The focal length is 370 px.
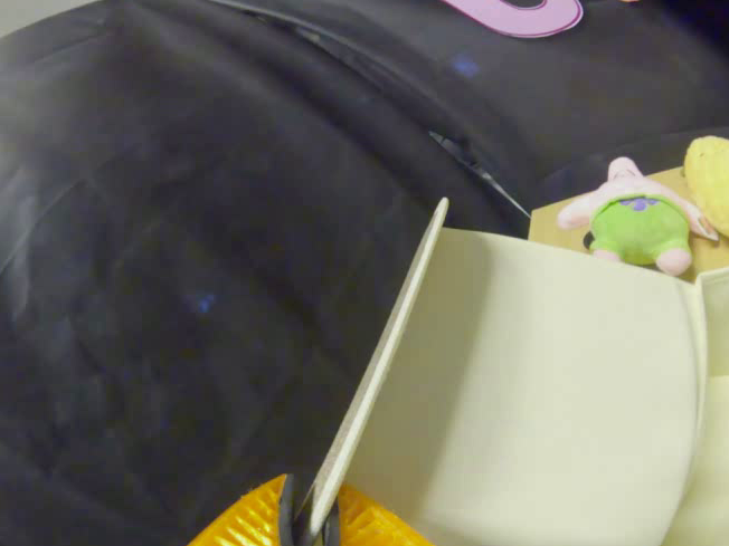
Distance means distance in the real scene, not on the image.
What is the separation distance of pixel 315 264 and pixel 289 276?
45 millimetres

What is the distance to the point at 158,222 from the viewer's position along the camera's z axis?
393 mm

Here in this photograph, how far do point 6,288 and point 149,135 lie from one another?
0.31 m

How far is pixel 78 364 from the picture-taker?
28.8 centimetres

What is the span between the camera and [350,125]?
634 millimetres

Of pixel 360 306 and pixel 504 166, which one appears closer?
pixel 360 306

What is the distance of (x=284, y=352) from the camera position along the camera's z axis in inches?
16.45

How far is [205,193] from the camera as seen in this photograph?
43.8 cm

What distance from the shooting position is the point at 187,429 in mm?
326

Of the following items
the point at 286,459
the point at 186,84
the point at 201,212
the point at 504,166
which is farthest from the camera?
the point at 504,166

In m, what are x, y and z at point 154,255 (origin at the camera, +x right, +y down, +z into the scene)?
(-0.239, -0.033, 0.377)

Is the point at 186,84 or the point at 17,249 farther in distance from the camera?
the point at 186,84

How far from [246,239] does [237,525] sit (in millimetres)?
404

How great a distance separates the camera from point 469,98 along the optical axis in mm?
712

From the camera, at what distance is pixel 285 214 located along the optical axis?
0.49 m

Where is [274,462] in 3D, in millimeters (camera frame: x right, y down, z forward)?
(-101, 252, 363)

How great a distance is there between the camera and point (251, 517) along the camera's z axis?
88 millimetres

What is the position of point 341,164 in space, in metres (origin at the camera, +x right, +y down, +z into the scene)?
(-0.032, -0.203, 0.573)

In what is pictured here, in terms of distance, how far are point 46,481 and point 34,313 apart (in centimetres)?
21.9

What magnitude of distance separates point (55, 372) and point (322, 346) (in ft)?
1.06

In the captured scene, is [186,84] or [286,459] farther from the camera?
[186,84]

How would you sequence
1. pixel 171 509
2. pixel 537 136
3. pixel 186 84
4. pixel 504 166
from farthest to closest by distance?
pixel 504 166 > pixel 537 136 > pixel 186 84 > pixel 171 509

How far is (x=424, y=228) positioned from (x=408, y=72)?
0.45m
